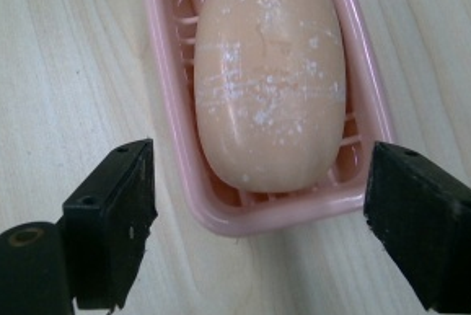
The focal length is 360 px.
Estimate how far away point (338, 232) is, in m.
0.163
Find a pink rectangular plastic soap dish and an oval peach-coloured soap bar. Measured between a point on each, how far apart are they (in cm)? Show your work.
Pink rectangular plastic soap dish: pixel (162, 48), depth ~ 14.2 cm
Oval peach-coloured soap bar: pixel (269, 75), depth ~ 12.7 cm
Difference across the image ~ 4.3 cm
Depth difference = 14.2 - 12.7 = 1.5 cm
Total distance = sqrt(difference across the image**2 + depth difference**2) = sqrt(4.3**2 + 1.5**2) = 4.6 cm
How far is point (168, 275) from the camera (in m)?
0.163
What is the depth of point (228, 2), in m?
0.134
